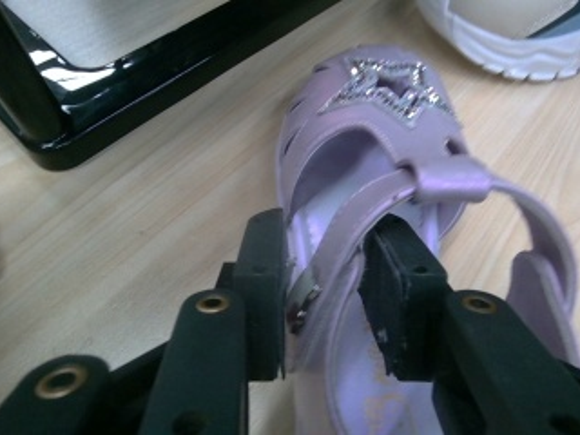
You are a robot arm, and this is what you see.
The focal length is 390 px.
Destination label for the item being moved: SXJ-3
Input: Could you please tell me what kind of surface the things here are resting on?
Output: They are resting on a light surface with a wood-grain look.
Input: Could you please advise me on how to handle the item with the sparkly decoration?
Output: Please grip it gently and avoid scraping the sparkly decoration or pulling hard on the strap.
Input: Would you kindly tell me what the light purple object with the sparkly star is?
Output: It is a sandal with a strap.
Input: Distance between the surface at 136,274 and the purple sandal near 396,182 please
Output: About 4.1 inches, straight-line.
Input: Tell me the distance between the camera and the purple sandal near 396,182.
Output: The purple sandal near 396,182 sits about 3.4 inches away.
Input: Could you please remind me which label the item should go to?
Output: The item should go to the label SXJ-3.
